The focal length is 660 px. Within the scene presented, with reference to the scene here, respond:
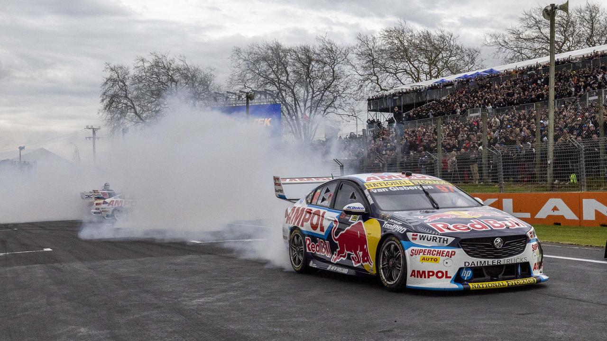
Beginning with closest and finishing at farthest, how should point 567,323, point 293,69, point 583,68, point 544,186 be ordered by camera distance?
point 567,323, point 544,186, point 583,68, point 293,69

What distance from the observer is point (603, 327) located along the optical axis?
17.1 feet

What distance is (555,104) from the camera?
59.8ft

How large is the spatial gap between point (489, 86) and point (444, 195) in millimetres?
24064

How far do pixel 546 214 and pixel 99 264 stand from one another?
399 inches

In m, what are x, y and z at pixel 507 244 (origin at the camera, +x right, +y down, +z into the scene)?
(2.09, 0.76, 6.78)

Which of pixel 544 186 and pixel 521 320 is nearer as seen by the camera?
pixel 521 320

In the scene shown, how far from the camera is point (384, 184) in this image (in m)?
8.31

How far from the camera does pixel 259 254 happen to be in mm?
11711

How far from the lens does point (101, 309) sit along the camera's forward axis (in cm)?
680

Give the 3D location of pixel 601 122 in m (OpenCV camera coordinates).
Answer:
(6.83, -1.09, 15.16)

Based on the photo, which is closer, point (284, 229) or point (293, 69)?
point (284, 229)

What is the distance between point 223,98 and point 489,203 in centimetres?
4208

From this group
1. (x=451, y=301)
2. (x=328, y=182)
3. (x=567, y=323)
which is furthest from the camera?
(x=328, y=182)

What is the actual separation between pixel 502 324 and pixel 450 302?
107 cm

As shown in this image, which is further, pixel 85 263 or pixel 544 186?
pixel 544 186

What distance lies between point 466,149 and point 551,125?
7.50ft

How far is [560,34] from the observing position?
53844 millimetres

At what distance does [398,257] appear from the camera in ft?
23.2

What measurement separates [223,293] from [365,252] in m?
1.71

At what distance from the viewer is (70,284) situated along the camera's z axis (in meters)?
8.76

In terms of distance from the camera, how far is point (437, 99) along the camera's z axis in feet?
119

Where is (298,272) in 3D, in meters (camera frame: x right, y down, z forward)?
(-0.06, 1.42, 9.17)
